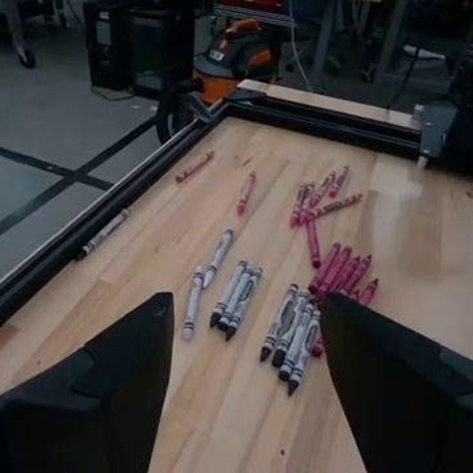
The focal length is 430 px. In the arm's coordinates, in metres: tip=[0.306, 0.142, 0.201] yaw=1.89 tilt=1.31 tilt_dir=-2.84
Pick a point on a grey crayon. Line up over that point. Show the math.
Grey crayon: at (227, 237)
Going straight down, the gripper lands: below the picture
Offset right in the picture ≈ 0.010 m
Offset up in the picture ≈ 0.292 m
Picture right, in the arm's axes = (cos(yaw), sin(yaw)) = (cos(1.89), sin(1.89)) = (-0.314, 0.949)
Picture up, in the arm's axes = (-sin(yaw), cos(yaw)) = (-0.949, -0.314)
Move = offset right * picture right + offset up * picture up = 0.010 * (-0.314, 0.949) + 0.292 * (-0.949, -0.314) = (-0.280, -0.082) m
New position = tip + move = (0.306, 0.142) + (-0.280, -0.082) = (0.026, 0.060) m
Distance to move = sqrt((-0.280)^2 + (-0.082)^2) = 0.292 m
Lined up before moving (within 0.02 m)? 0.292 >= 0.02, so no
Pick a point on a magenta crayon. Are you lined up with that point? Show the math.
Magenta crayon: at (335, 247)
Going straight down, the gripper lands: below the picture
Offset right in the picture ≈ 0.122 m
Offset up in the picture ≈ 0.281 m
Picture right, in the arm's axes = (cos(yaw), sin(yaw)) = (cos(1.89), sin(1.89)) = (-0.314, 0.949)
Picture up, in the arm's axes = (-sin(yaw), cos(yaw)) = (-0.949, -0.314)
Move = offset right * picture right + offset up * picture up = 0.122 * (-0.314, 0.949) + 0.281 * (-0.949, -0.314) = (-0.305, 0.028) m
New position = tip + move = (0.306, 0.142) + (-0.305, 0.028) = (0.001, 0.170) m
Distance to move = sqrt((-0.305)^2 + 0.028^2) = 0.306 m
Lined up (within 0.02 m)? 0.306 >= 0.02, so no
